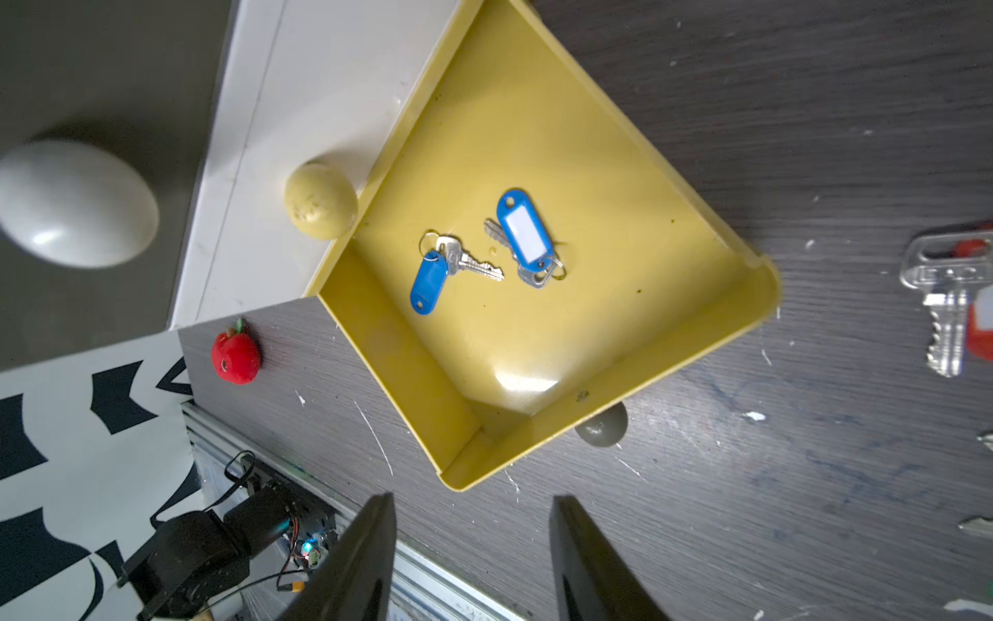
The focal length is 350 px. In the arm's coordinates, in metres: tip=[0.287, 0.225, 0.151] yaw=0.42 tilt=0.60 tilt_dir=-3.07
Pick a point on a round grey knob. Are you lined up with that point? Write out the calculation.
Round grey knob: at (605, 428)
Spot straight below the gripper: (606, 349)
Gap right in the picture ≈ 0.011 m
Gap up in the picture ≈ -0.026 m
Picture right, in the arm's axes = (cos(yaw), sin(yaw)) = (cos(0.42), sin(0.42)) = (0.913, 0.408)
Picture up, in the arm's axes = (-sin(yaw), cos(yaw)) = (-0.408, 0.913)
Move = gap right × picture right + gap up × picture up = 0.011 × (0.913, 0.408) + (-0.026) × (-0.408, 0.913) = (0.021, -0.019) m
New position = tip + move = (0.287, 0.225) + (0.021, -0.019) = (0.308, 0.206) m
Length of the move = √(0.021² + (-0.019)²) = 0.028 m
Lined up (within 0.02 m)? 0.028 ≥ 0.02, so no
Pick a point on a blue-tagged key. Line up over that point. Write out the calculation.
Blue-tagged key: at (432, 272)
Spot straight below the gripper: (606, 349)
Gap right in the picture ≈ -0.124 m
Gap up in the picture ≈ 0.032 m
Picture right, in the arm's axes = (cos(yaw), sin(yaw)) = (cos(0.42), sin(0.42)) = (0.913, 0.408)
Picture up, in the arm's axes = (-sin(yaw), cos(yaw)) = (-0.408, 0.913)
Move = gap right × picture right + gap up × picture up = -0.124 × (0.913, 0.408) + 0.032 × (-0.408, 0.913) = (-0.126, -0.021) m
New position = tip + move = (0.287, 0.225) + (-0.126, -0.021) = (0.161, 0.204) m
Length of the move = √((-0.126)² + (-0.021)²) = 0.128 m
Lined up before the move (within 0.02 m)? 0.128 ≥ 0.02, so no
